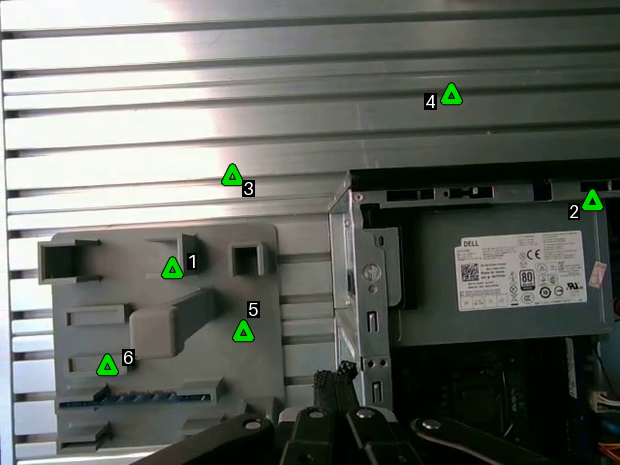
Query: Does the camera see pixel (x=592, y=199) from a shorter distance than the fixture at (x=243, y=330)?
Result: yes
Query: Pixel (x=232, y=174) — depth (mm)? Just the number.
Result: 381
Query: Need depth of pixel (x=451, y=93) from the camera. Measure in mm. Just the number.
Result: 387
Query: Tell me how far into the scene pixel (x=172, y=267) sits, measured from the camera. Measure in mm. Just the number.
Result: 369
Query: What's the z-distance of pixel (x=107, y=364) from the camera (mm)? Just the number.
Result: 356
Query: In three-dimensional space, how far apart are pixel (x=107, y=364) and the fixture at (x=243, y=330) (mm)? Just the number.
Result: 130
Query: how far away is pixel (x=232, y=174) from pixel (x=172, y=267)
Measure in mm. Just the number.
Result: 108
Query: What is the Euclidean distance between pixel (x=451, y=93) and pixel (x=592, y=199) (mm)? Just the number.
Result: 210
